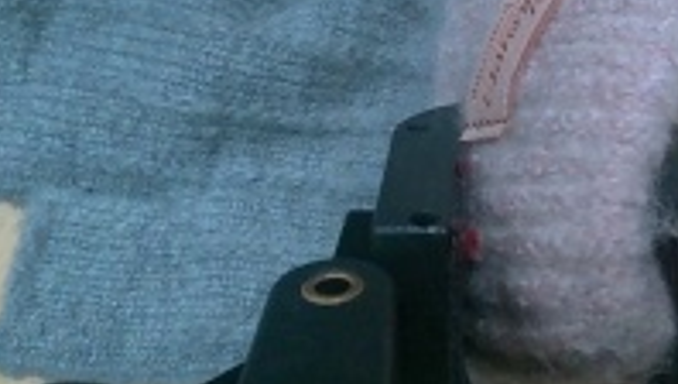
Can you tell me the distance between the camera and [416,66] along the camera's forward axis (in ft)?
0.437

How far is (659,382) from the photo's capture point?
77 millimetres

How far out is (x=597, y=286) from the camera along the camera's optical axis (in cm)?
7.8

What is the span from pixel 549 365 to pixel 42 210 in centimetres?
8.6

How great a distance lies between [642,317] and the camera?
0.250ft

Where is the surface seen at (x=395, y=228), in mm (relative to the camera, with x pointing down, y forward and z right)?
(4, 75, 6)

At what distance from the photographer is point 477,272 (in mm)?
88

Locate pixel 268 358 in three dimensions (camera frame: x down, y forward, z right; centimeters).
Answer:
(1.3, 6.3, -0.5)

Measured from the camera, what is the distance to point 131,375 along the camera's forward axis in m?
0.127

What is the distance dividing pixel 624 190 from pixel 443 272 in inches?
0.95

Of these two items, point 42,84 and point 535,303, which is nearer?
point 535,303

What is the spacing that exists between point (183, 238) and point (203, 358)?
0.064 ft

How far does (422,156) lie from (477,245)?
0.042 feet

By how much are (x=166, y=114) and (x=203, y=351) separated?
38 mm

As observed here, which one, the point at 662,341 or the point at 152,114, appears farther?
the point at 152,114

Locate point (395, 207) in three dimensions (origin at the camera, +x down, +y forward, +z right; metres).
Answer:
(0.002, 0.079, 0.006)

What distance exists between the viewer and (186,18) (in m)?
0.121

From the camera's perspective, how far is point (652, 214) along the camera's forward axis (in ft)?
0.263

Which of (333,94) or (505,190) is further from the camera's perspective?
(333,94)

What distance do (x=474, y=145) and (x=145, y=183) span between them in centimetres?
5.8

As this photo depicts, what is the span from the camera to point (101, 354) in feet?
0.421
